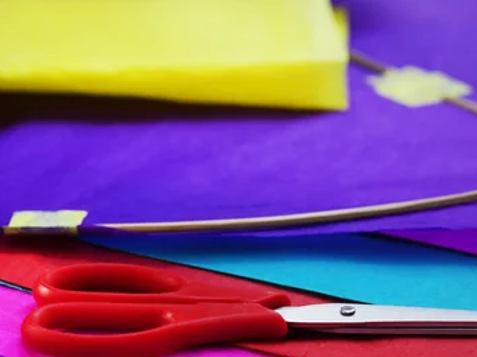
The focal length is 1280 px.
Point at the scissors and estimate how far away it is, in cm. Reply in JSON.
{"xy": [220, 315], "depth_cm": 38.6}
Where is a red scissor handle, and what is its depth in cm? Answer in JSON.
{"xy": [146, 328], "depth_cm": 38.6}
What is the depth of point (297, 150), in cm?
47.8
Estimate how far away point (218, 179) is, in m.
0.461
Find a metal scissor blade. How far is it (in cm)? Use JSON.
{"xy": [427, 322], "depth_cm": 39.0}
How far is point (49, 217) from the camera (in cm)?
43.7
